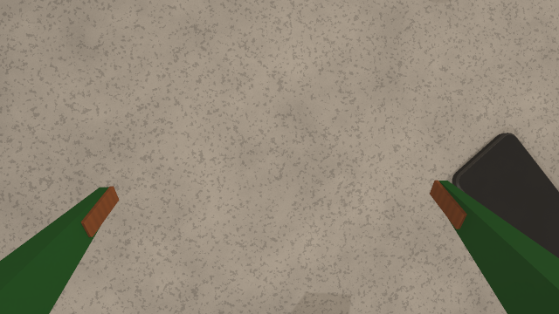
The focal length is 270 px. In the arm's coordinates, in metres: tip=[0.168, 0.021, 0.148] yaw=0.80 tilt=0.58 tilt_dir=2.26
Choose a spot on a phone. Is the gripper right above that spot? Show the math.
Phone: pixel (514, 189)
Going straight down, the gripper lands at: (263, 171)
Error right in the image ≈ 0.230 m
Error up in the image ≈ -0.022 m
Image right, in the arm's axes = (cos(yaw), sin(yaw)) = (cos(0.80), sin(0.80)) = (0.697, 0.717)
Image up, in the arm's axes = (-sin(yaw), cos(yaw)) = (-0.717, 0.697)
Move = error right × image right + error up × image up = 0.230 × (0.697, 0.717) + (-0.022) × (-0.717, 0.697) = (0.176, 0.150) m
Goal = tip + move = (0.168, 0.021) + (0.176, 0.150) = (0.344, 0.171) m
Distance to move = √(0.176² + 0.150²) = 0.231 m
Lined up (within 0.02 m)? 0.231 ≥ 0.02, so no
